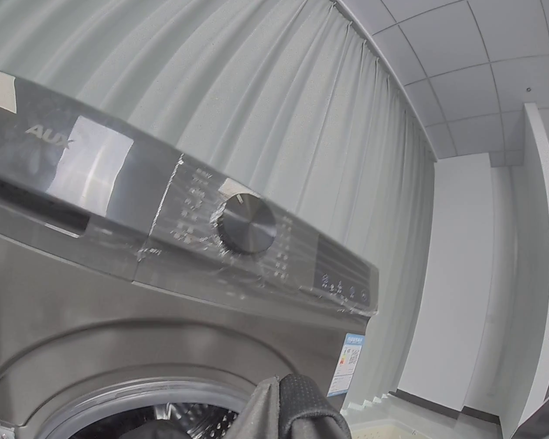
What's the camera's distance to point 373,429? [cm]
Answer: 59.1cm
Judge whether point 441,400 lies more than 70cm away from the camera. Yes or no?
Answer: Yes
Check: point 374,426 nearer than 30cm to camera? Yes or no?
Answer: No
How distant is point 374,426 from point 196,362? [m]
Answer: 0.901m
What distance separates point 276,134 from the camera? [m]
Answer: 1.012m
